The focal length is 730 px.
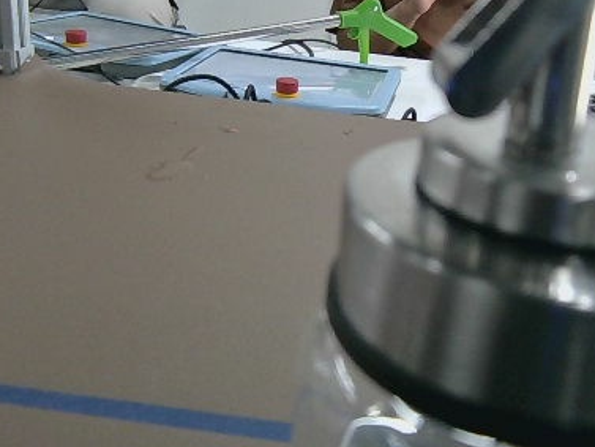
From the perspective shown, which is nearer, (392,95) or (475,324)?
(475,324)

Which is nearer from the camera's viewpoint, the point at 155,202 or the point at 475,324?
the point at 475,324

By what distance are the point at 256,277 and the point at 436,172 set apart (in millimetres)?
310

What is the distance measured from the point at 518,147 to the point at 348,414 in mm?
46

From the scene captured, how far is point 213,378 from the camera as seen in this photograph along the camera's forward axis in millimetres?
315

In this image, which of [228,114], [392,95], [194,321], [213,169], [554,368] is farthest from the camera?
[392,95]

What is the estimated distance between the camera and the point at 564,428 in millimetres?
73

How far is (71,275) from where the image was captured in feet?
1.245

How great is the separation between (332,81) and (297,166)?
0.498 meters

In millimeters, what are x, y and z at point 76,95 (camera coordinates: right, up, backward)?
(-186, 109, -631)

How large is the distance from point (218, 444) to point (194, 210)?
19.7 centimetres

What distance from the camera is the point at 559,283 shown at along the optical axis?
7.1 centimetres

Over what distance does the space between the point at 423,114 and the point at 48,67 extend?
0.508 m

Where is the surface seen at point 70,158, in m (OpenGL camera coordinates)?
(-0.154, 0.045, -0.512)

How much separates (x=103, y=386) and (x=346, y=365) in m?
0.239

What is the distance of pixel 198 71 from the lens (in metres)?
1.001

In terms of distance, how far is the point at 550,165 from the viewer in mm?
78

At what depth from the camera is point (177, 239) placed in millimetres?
420

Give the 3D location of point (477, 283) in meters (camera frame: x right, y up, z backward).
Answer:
(0.018, -0.006, -0.071)

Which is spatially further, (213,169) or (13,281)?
(213,169)

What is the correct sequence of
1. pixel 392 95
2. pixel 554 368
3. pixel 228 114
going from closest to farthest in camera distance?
pixel 554 368 → pixel 228 114 → pixel 392 95

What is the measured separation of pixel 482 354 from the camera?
7.3 cm

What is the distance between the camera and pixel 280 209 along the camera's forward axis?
0.463m
